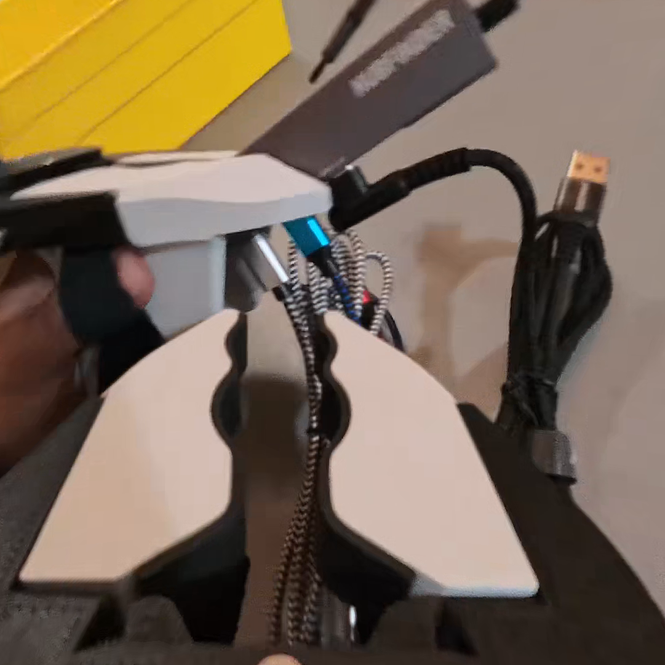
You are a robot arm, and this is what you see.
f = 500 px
Q: What's farther from the viewpoint: the silver plug near (267, 259) or the hub near (395, 80)?
A: The silver plug is more distant.
Q: Work out how far the yellow bin near (139, 29) is from the camera's viewpoint. (in centimetres)
A: Maybe 30.9 cm.
Q: depth check: the gold plug near (581, 176) vs the blue plug near (306, 237), which is farther
A: My answer is the gold plug.
